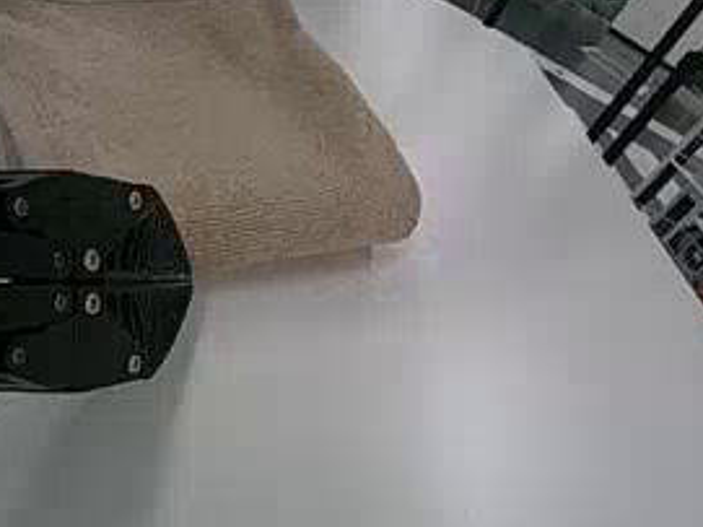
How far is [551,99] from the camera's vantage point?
2.466 ft

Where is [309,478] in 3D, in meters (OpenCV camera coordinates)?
(-0.015, 0.077, 0.200)

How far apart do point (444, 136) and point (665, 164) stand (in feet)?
4.964

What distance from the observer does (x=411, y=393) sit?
0.250 m

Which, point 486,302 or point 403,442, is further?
point 486,302

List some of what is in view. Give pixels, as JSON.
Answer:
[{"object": "towel", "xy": [198, 125]}]

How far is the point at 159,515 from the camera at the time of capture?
17.0cm

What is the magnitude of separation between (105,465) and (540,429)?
193mm

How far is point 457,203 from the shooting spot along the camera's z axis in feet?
1.335

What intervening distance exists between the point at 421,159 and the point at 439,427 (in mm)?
243

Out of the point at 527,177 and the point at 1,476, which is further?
the point at 527,177

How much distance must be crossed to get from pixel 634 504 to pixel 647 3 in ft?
34.269

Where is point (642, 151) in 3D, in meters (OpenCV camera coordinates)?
(2.535, -0.973, 4.791)

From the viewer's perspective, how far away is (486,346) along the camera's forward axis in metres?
0.298

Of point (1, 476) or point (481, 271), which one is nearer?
point (1, 476)

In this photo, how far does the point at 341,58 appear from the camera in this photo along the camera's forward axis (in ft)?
1.691

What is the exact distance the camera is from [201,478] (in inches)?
7.24

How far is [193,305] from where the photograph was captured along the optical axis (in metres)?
0.235
